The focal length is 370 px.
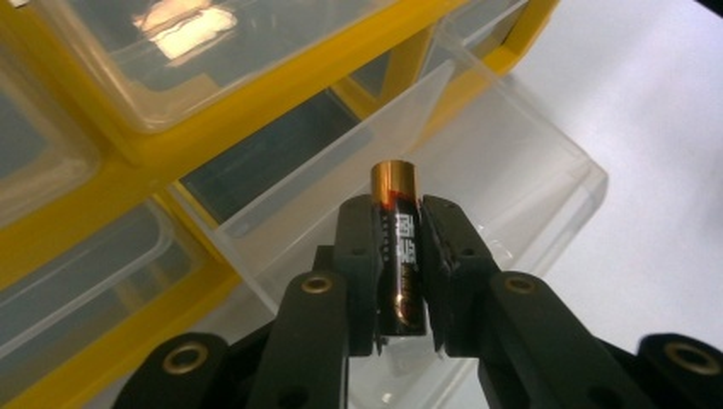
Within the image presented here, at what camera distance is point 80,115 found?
82 millimetres

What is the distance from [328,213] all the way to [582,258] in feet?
0.543

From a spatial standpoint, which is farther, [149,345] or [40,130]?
[149,345]

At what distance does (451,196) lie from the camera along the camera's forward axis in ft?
0.786

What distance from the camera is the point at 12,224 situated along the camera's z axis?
3.28 inches

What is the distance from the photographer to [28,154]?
0.078 meters

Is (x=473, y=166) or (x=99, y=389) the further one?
(x=473, y=166)

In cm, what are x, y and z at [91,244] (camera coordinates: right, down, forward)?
(-7.3, 1.1, 10.0)

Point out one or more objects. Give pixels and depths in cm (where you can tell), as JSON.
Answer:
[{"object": "battery", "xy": [398, 247], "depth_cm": 8.9}, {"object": "pulled-out clear drawer", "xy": [512, 161]}]

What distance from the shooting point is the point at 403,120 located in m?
0.166

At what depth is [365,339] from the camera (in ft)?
0.249

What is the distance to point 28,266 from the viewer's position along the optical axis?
0.283 ft

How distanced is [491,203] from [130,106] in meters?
0.210

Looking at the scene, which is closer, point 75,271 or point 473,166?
point 75,271

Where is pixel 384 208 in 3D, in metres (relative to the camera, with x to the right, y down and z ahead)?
(0.006, 0.001, 0.093)

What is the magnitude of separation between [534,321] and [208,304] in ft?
0.520

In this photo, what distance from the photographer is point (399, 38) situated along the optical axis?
5.37 inches

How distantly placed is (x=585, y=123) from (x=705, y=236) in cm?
11.1
